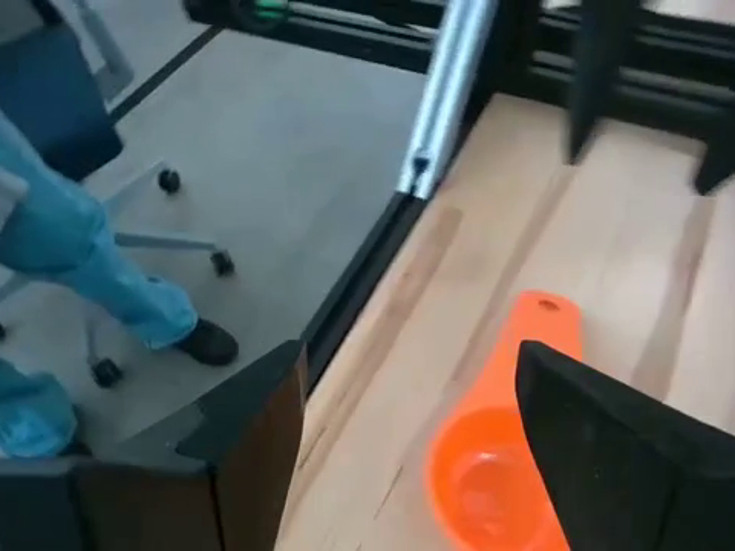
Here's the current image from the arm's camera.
- Distance from camera to the point at x=212, y=311 minus distance to the black frame rail seen at x=377, y=244: what is it? (in inches) Return JSON.
- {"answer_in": 35.7}
- Please tell me the depth of the orange cup seen at x=493, y=458 as seen from the camera. (in inches) Return JSON.
- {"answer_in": 7.7}
- What's the camera's distance to the point at x=35, y=339? (in inches) Return JSON.
- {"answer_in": 47.5}
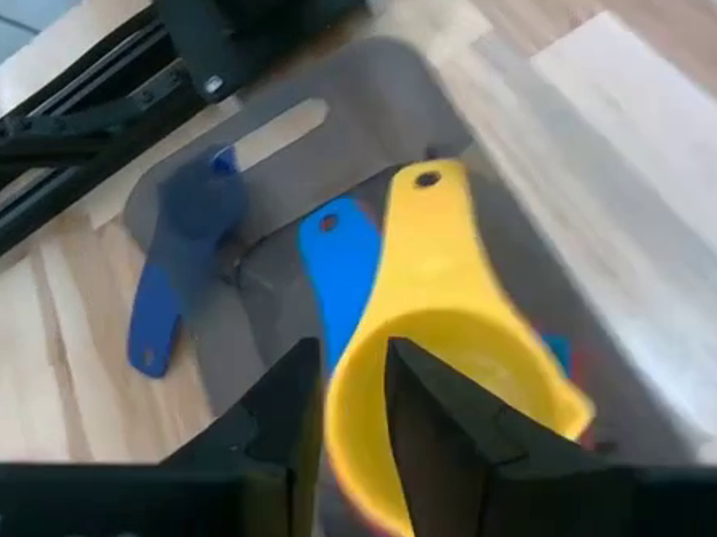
- Distance from camera to the point at x=48, y=412 minus distance to the point at x=712, y=228: what is it? (in inches) Return JSON.
- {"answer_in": 2.6}
- Please tell me the depth of the point at x=536, y=407 as seen from the camera. (in inches) Return JSON.
- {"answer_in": 6.5}
- What's the camera's distance to the point at x=496, y=217? (in inches) Return JSON.
- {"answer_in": 10.0}
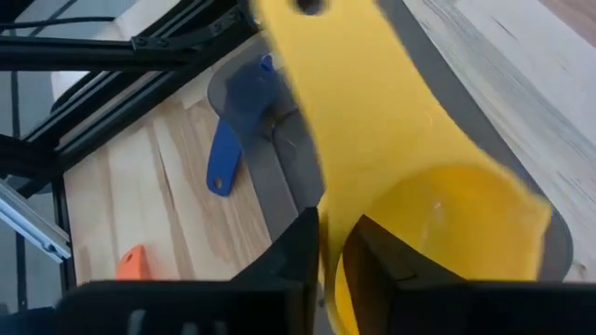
- Please tell me the depth of the bowl seen at x=328, y=219 as seen from the camera. (in inches) Return JSON.
- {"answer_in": 3.6}
- What's the camera's distance to the point at x=162, y=98? (in inches) Return JSON.
- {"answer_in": 13.6}
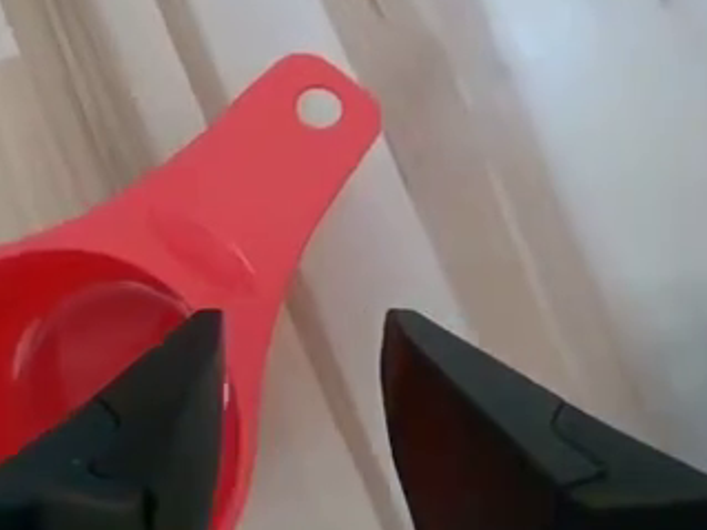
- Please tell me the depth of the red cup seen at x=96, y=338 as seen from the camera. (in inches) Return JSON.
- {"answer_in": 7.4}
- What's the camera's distance to the point at x=411, y=12? (in inches) Return JSON.
- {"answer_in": 7.8}
